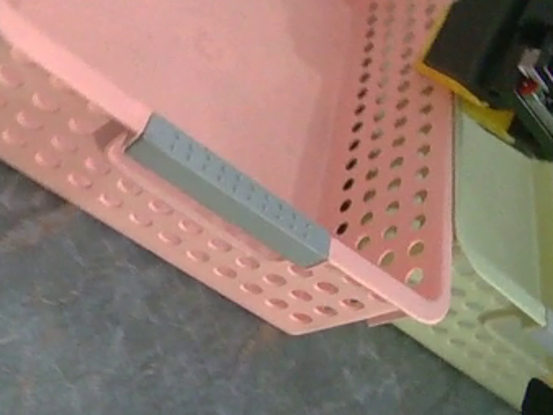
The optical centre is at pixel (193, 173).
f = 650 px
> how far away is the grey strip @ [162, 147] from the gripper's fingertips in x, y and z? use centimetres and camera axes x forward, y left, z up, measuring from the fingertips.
(10.7, 1.1, 4.3)
